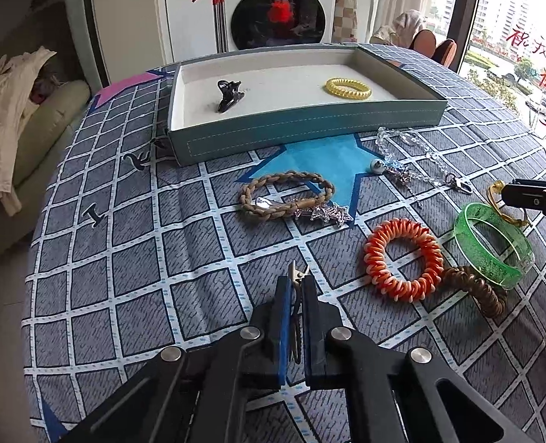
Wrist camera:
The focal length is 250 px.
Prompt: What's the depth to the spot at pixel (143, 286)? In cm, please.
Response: 13.9 centimeters

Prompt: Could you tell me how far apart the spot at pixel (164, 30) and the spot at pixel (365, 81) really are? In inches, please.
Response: 38.6 inches

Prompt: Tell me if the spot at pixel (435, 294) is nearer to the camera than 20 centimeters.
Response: yes

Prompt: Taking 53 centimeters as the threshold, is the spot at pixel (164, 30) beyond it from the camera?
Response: yes

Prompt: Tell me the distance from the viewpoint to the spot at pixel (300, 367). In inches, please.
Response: 4.3 inches

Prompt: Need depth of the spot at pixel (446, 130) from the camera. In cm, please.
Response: 23.6 centimeters

